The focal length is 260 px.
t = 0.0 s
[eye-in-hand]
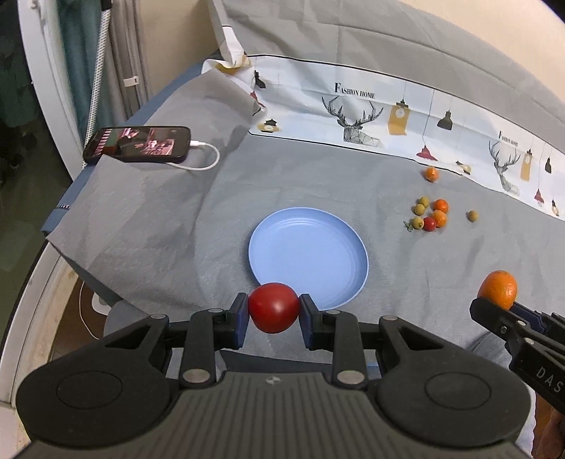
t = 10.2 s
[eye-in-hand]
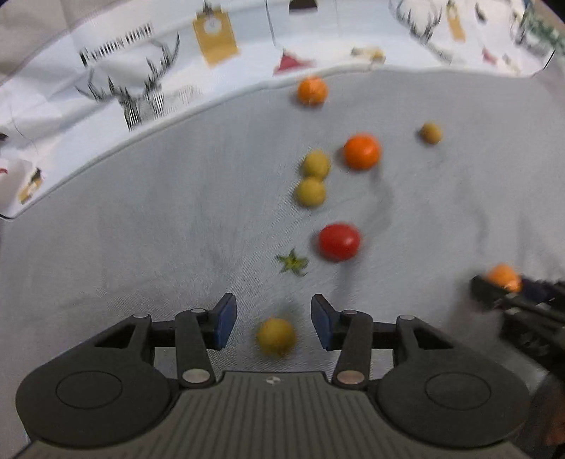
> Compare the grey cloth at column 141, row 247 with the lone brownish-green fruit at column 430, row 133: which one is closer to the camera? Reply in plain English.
It looks like the grey cloth is nearer.
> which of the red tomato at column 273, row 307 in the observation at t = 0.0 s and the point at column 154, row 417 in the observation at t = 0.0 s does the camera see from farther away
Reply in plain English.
The more distant is the red tomato at column 273, row 307 in the observation at t = 0.0 s.
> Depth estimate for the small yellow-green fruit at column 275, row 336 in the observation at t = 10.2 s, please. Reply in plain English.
165 millimetres from the camera.
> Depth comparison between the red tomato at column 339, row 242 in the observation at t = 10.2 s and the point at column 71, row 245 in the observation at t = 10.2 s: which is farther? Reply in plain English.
The point at column 71, row 245 in the observation at t = 10.2 s is the farther one.
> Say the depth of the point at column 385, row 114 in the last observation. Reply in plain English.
Its depth is about 285 millimetres.
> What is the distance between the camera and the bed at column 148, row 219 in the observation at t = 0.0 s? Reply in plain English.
Roughly 283 millimetres.
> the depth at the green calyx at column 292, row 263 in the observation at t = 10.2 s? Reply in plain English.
Its depth is about 204 millimetres.
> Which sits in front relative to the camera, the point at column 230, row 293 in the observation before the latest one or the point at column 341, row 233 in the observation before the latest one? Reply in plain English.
The point at column 230, row 293 in the observation before the latest one is nearer the lens.
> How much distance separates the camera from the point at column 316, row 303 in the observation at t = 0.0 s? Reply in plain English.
I'd say 392 millimetres.
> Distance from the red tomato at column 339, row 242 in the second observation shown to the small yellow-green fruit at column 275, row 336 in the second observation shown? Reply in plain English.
That's roughly 82 millimetres.
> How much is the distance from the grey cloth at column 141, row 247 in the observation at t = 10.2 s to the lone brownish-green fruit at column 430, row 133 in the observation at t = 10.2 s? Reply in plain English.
Looks like 338 millimetres.
